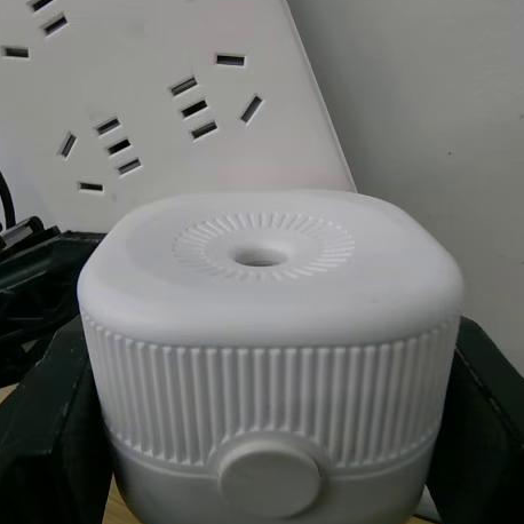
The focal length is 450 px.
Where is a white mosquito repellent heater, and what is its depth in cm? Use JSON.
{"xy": [264, 336], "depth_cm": 5.4}
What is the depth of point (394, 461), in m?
0.061
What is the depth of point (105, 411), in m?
0.066
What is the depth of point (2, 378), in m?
0.145
